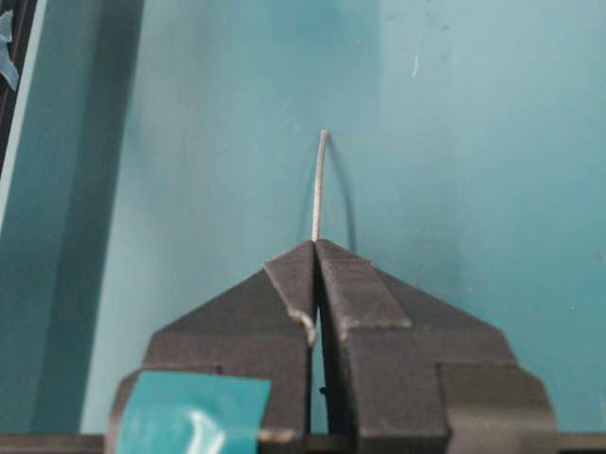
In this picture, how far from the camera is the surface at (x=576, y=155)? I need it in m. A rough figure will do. 0.20 m.
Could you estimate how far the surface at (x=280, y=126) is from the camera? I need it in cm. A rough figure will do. 20 cm.
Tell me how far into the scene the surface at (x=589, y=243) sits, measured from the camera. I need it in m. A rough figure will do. 0.20 m.
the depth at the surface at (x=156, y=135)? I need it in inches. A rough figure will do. 8 in.
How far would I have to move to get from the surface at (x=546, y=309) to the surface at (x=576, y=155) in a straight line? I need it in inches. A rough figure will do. 2 in.
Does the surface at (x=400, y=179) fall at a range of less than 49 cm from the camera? Yes.
